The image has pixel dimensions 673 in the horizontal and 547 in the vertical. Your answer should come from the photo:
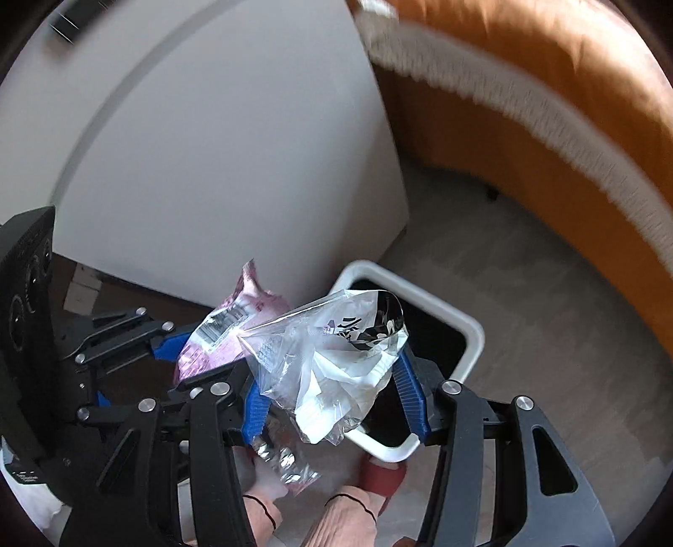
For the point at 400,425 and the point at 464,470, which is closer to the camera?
the point at 464,470

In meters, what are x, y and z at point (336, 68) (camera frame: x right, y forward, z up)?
(0.001, 0.196, 0.206)

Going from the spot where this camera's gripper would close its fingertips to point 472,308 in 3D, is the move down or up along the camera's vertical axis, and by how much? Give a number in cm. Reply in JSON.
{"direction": "down", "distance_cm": 3.7}

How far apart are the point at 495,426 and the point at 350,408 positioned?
0.185ft

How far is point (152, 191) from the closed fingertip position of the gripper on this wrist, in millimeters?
174

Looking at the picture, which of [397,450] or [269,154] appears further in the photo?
[397,450]

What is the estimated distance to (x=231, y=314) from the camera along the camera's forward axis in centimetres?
13.8

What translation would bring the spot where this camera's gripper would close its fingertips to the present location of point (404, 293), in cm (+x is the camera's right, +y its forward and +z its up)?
(8.4, 18.4, 1.5)

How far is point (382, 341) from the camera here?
9.0 cm

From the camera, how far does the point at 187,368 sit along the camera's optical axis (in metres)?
0.12

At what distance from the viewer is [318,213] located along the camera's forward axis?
320 millimetres

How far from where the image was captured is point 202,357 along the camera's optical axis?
0.409 ft

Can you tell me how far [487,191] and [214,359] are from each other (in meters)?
0.71

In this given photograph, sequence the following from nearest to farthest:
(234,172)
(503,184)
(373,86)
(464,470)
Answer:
(464,470), (234,172), (373,86), (503,184)

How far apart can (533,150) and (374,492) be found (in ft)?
2.36

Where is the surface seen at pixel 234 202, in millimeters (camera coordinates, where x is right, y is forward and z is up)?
(-94, 219, 68)

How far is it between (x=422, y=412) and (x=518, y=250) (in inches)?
24.78

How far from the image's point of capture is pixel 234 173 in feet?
0.66

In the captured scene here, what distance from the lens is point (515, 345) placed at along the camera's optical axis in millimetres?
470

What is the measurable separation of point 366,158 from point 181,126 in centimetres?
24.3

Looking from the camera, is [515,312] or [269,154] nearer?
[269,154]

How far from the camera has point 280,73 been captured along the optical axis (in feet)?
0.54

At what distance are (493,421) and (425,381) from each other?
0.03 metres

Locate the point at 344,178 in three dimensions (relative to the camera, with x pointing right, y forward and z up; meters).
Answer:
(0.011, 0.314, 0.126)

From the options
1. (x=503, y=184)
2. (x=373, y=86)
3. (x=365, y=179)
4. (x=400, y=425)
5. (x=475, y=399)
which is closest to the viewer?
(x=475, y=399)

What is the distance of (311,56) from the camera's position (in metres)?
0.17

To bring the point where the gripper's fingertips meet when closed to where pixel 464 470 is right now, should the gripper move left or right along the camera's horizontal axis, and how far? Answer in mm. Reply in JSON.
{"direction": "right", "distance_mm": 28}
